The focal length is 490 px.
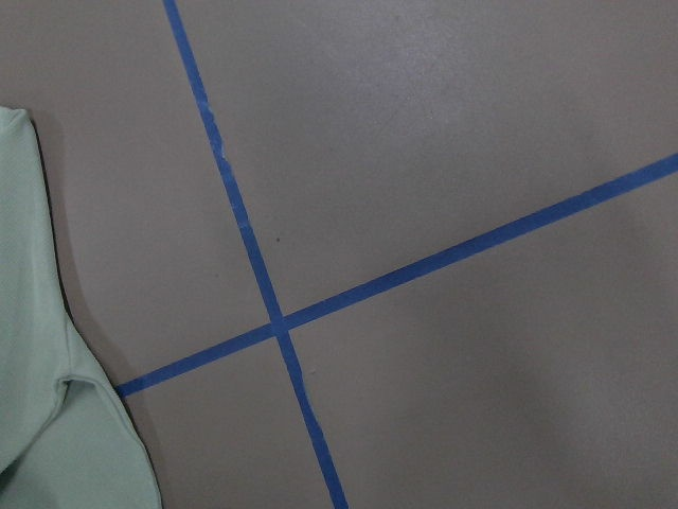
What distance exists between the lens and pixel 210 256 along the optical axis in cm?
36.4

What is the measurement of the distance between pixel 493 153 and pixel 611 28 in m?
0.104

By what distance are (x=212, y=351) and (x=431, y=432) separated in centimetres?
16.4

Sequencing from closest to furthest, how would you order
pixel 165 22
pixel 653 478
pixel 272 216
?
pixel 653 478 → pixel 272 216 → pixel 165 22

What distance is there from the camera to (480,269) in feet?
1.025

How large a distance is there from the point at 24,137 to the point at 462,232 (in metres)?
0.371

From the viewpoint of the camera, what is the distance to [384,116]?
337 millimetres

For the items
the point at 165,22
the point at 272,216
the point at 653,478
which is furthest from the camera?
the point at 165,22

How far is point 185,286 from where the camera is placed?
1.206 feet

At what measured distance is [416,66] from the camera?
1.095ft

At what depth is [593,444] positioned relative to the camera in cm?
28.8

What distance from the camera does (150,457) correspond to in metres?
0.362

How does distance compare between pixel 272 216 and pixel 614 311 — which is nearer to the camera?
pixel 614 311

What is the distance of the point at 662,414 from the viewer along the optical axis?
28.0 centimetres

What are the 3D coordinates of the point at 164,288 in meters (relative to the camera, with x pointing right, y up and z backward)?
(-0.133, -0.027, -0.372)

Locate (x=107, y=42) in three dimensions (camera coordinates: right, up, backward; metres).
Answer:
(-0.194, 0.175, -0.407)

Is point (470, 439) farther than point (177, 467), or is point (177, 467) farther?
point (177, 467)

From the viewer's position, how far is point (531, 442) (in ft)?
0.972

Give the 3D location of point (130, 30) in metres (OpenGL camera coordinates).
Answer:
(-0.172, 0.183, -0.401)

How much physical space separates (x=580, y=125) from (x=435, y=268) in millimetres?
125

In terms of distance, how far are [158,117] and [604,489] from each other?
39.9 centimetres

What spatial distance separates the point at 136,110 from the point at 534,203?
1.015 feet

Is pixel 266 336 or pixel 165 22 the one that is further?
pixel 165 22
